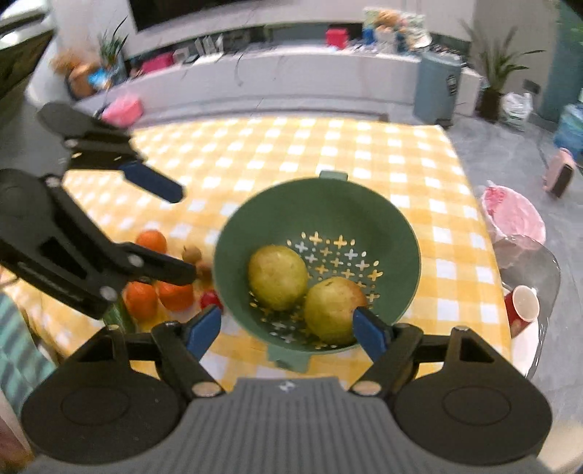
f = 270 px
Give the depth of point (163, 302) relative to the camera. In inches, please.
11.4
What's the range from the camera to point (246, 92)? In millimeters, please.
1584
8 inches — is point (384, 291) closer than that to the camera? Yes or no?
no
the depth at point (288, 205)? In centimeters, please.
31.9
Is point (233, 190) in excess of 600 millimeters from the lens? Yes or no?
no
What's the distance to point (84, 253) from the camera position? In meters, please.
0.108
